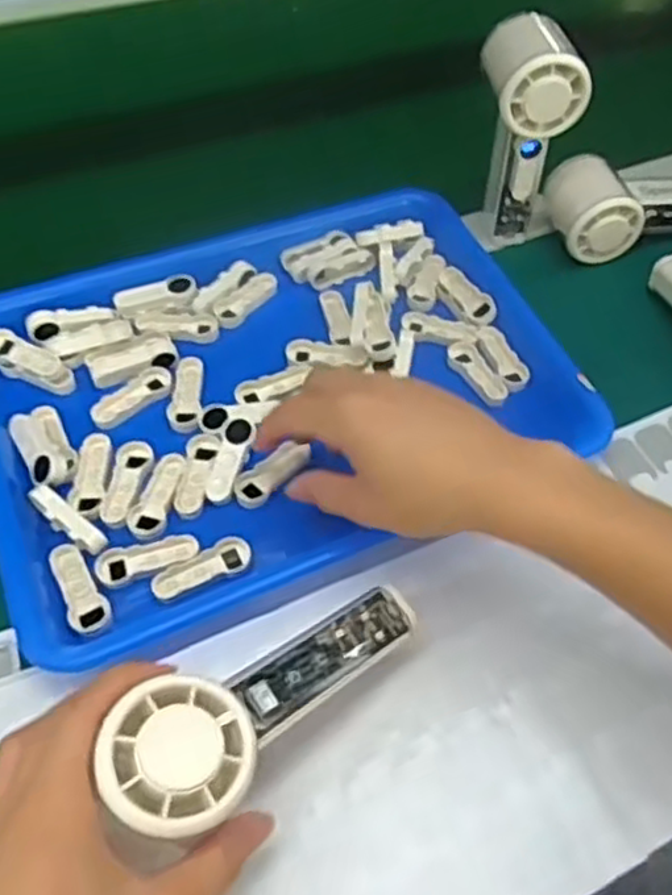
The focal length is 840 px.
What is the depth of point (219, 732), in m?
0.332
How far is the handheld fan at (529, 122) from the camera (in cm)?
56.9
